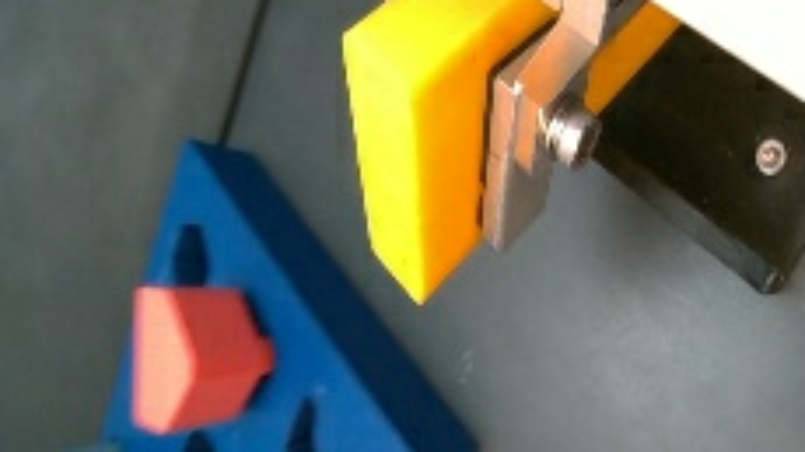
[request] Split the photo with one vertical cut so the red shield-shaped peg at column 197, row 359 and the dark fixture at column 719, row 162 land in different parts: is the red shield-shaped peg at column 197, row 359 in the right or left part?
[reply] left
[request] If you slide a sheet of paper down over the printed photo from its top edge, which of the red shield-shaped peg at column 197, row 359 or the dark fixture at column 719, row 162 gets hidden first?
[reply] the dark fixture
[request] An arrow in the image starts at the dark fixture at column 719, row 162 and ends at the red shield-shaped peg at column 197, row 359. Ignoring vertical movement, which way does it point, right or left?
[reply] left
[request] In a coordinate system for this image where y increases upward, would the dark fixture at column 719, row 162 get a higher y value than the red shield-shaped peg at column 197, row 359?
[reply] yes
